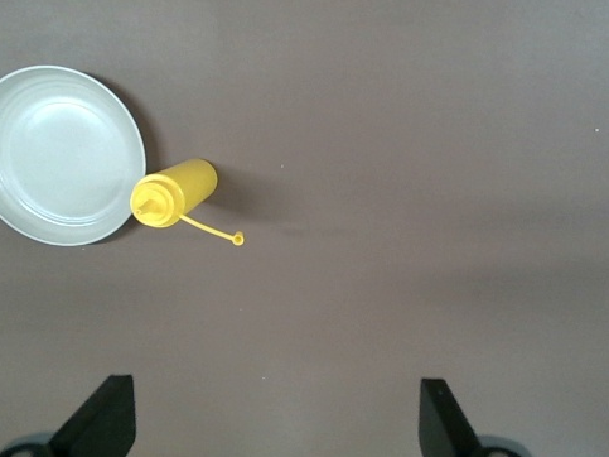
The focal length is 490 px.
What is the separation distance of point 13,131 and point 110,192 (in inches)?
4.91

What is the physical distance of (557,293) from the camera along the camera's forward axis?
1.886 ft

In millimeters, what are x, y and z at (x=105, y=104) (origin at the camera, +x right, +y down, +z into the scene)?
(-218, -136, 531)

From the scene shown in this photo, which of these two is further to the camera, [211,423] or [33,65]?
[211,423]

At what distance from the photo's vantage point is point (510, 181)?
54.2cm

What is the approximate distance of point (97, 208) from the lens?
1.867 ft

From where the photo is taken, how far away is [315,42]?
0.513 m

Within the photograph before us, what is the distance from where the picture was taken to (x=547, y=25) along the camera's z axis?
1.633ft

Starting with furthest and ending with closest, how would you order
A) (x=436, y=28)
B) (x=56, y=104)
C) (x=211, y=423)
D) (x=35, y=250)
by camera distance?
(x=211, y=423)
(x=35, y=250)
(x=56, y=104)
(x=436, y=28)

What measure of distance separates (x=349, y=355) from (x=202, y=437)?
227 millimetres

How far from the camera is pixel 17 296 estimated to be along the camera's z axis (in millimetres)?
608

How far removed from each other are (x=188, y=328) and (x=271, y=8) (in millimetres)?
386

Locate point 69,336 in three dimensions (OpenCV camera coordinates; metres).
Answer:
(-0.294, 0.135, 0.619)

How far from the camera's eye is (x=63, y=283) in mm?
601

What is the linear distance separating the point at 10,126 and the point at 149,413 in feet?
1.276

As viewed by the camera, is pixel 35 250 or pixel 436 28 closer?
pixel 436 28

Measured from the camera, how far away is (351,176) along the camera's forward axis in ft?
1.797
